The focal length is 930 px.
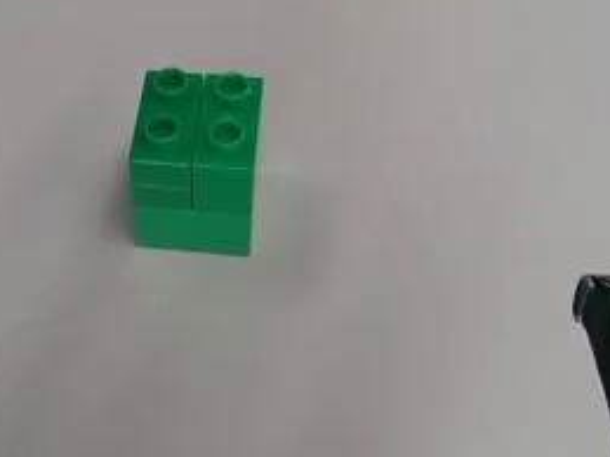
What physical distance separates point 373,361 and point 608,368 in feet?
0.446

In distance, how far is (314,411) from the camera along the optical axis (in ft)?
0.739

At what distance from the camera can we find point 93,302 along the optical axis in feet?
0.785

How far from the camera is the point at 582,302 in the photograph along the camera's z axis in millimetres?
107

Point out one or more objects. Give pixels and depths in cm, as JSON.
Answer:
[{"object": "green cube", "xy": [199, 159], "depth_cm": 22.2}]

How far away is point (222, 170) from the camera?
0.730 ft

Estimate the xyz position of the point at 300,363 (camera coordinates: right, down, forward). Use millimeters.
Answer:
(-2, 34, 233)

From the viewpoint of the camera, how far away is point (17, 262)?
0.245 m

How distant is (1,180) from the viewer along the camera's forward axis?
263mm

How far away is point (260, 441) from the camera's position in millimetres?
219

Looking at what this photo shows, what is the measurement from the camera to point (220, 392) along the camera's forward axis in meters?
0.226

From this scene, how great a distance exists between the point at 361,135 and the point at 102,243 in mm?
85

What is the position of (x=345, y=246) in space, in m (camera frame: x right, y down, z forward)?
(0.010, 0.005, 0.258)

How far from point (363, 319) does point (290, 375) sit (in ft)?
0.085
